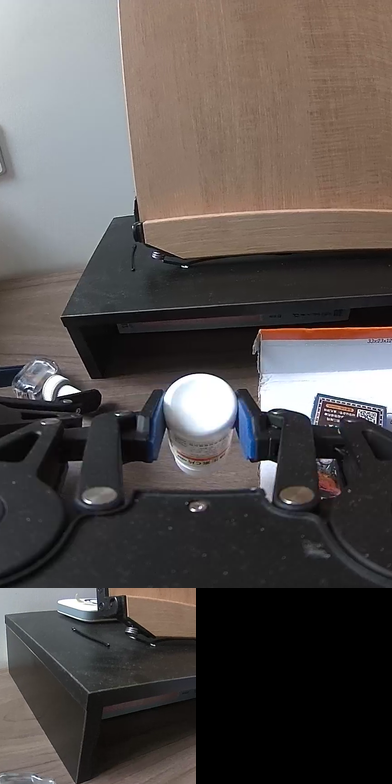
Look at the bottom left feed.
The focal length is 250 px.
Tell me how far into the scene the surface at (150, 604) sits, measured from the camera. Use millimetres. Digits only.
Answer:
201
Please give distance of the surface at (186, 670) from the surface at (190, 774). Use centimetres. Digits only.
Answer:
8.7
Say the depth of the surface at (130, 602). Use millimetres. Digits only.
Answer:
190
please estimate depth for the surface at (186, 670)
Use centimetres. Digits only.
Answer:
18.4
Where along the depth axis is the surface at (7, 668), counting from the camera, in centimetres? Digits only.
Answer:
30.7
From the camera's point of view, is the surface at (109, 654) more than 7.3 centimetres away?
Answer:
Yes.
